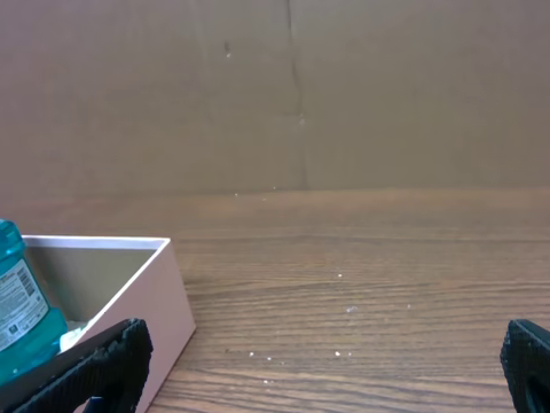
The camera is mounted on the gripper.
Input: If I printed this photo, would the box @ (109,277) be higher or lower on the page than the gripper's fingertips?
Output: higher
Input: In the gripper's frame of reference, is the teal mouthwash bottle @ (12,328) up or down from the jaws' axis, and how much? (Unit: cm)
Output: down by 14.6 cm
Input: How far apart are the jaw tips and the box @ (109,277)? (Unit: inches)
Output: 12.4 in
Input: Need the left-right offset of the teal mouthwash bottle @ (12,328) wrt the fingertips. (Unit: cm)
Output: left by 25.4 cm
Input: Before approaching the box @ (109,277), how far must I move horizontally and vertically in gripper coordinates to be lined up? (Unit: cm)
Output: left by 19.7 cm, then down by 13.1 cm
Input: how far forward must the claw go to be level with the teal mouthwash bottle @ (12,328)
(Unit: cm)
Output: 15.8 cm
